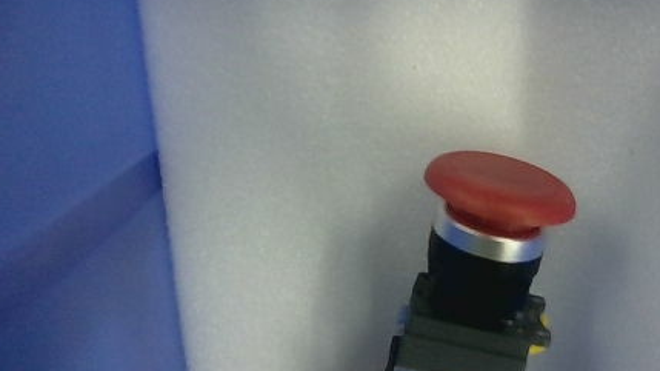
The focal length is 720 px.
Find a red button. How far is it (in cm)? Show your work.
Location: (499, 194)
Endpoints: (426, 176), (573, 213)
Size in pixels = sqrt((573 - 426)^2 + (213 - 176)^2) = 152 px
True size: about 3.8 cm
Depth = focal length * true size / size in pixels = 720 * 3.8 / 152 = 18.0 cm
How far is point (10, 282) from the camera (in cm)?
13.4
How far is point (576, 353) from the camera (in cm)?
22.0
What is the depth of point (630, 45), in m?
0.192
